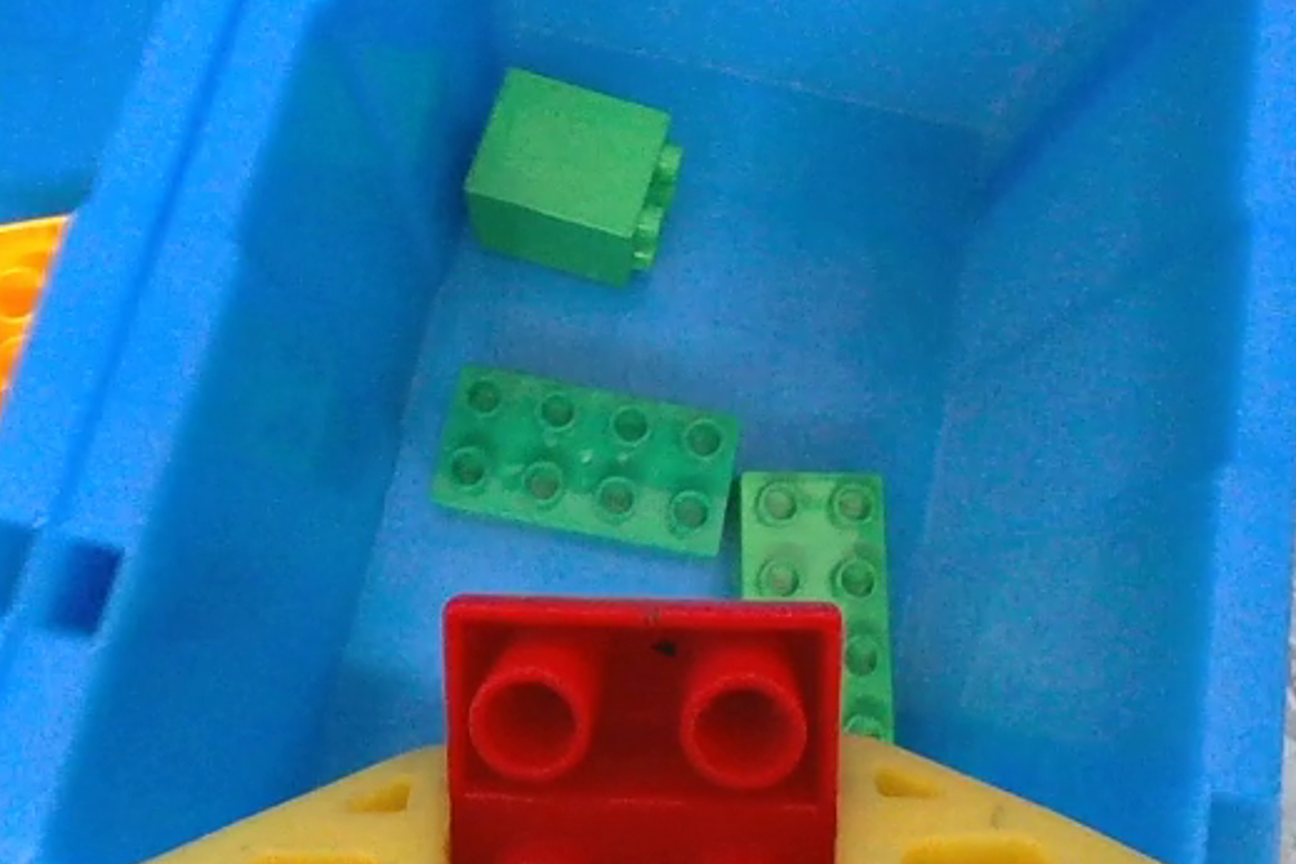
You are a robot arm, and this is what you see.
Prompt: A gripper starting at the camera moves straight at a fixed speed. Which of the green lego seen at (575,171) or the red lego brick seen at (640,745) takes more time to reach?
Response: the green lego

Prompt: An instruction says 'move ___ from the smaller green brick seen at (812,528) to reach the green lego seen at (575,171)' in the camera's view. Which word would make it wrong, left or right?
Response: right

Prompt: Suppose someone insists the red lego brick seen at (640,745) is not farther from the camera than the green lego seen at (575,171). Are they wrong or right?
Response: right

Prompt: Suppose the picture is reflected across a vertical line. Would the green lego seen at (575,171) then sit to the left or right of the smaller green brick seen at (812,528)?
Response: right

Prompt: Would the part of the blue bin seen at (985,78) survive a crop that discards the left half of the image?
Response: yes

